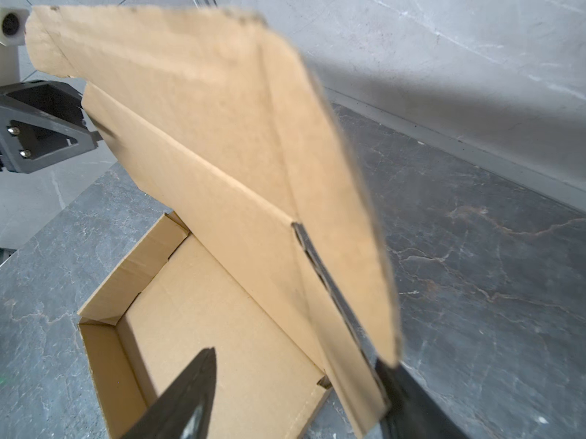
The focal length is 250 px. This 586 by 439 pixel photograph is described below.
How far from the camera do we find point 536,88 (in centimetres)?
22.0

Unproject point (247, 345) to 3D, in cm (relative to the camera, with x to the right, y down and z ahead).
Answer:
(-5.0, 13.1, 27.2)

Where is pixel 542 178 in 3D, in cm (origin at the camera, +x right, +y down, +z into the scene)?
(25.3, -3.9, 24.9)

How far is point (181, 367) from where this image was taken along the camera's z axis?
0.288 m

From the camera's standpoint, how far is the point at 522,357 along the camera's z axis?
0.194 metres

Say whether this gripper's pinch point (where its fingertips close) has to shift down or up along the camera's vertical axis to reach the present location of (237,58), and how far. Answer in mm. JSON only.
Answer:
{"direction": "up", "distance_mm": 78}

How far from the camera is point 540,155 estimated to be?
0.820ft

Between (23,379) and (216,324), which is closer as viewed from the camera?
(216,324)

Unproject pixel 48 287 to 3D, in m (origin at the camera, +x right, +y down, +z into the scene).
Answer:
(-0.442, 0.116, 0.447)

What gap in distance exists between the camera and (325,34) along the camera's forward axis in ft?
1.213

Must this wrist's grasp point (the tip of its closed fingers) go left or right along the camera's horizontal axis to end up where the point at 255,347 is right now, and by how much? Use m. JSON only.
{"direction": "left", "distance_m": 0.041}

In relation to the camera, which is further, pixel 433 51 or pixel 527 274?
pixel 433 51

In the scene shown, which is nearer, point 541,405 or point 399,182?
point 541,405

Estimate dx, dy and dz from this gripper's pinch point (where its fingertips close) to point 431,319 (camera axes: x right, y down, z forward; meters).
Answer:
(0.128, 0.035, 0.132)

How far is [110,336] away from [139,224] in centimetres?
17.8

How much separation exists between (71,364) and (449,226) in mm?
518

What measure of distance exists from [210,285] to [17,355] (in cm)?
35.7

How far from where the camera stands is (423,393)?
0.068 meters

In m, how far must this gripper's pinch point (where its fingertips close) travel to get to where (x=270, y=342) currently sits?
0.188

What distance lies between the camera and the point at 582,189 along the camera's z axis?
0.766ft

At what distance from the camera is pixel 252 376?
0.838ft

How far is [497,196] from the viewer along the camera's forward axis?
0.254 metres

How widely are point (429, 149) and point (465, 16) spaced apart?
0.401 ft

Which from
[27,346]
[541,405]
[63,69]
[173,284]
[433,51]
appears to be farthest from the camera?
[27,346]

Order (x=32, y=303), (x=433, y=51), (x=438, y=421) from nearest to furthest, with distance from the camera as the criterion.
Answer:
(x=438, y=421) → (x=433, y=51) → (x=32, y=303)

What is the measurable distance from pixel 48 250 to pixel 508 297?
2.438 ft

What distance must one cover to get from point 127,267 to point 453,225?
15.85 inches
